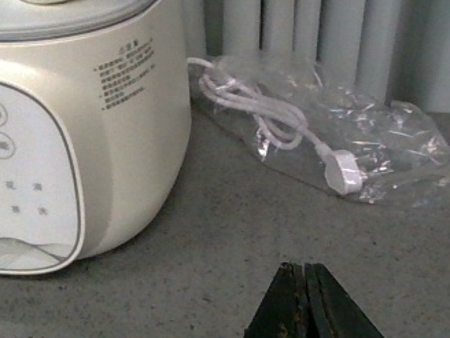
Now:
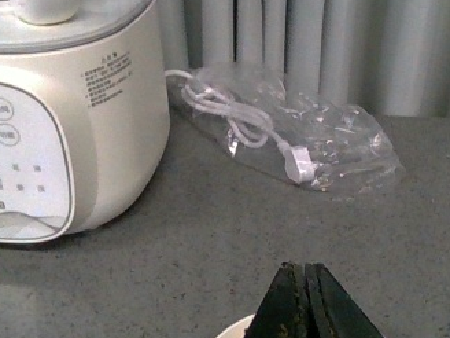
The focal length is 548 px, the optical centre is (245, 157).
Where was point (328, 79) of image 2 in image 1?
[366, 70]
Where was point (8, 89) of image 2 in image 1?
[1, 88]
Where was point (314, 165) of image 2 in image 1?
[363, 174]
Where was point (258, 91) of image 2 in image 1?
[291, 84]
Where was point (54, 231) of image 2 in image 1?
[58, 261]
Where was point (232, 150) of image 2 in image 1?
[262, 153]
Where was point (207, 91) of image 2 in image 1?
[230, 83]
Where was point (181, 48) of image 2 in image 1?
[200, 34]
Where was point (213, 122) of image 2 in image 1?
[238, 120]
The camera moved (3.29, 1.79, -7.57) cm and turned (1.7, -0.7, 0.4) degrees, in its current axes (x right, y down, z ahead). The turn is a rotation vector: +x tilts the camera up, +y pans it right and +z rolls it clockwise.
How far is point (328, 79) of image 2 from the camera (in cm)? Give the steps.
Same point in image 1: (366, 70)
Lens distortion: small
Corrected for the turn = (366, 70) rotated by (-1.7, 0.7, -0.4) degrees = (372, 86)
Shift in x = 372 − 328 = 44 px
Pixels from centre = 372 − 245 = 127 px
Depth = (focal length × move right − pixels from centre × move ahead) / shift = (548 × 3.29 − 127 × (-7.57)) / 44 = (1802.92 − (-961.39)) / 44 = 2764.31 / 44 = 62.8 cm
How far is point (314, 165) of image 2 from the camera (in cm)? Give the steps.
Same point in image 1: (363, 174)
Lens distortion: small
Corrected for the turn = (363, 174) rotated by (-1.7, 0.7, -0.4) degrees = (370, 190)
Shift in x = 370 − 314 = 56 px
Pixels from centre = 370 − 245 = 125 px
Depth = (focal length × move right − pixels from centre × move ahead) / shift = (548 × 3.29 − 125 × (-7.57)) / 56 = (1802.92 − (-946.25)) / 56 = 2749.17 / 56 = 49.1 cm
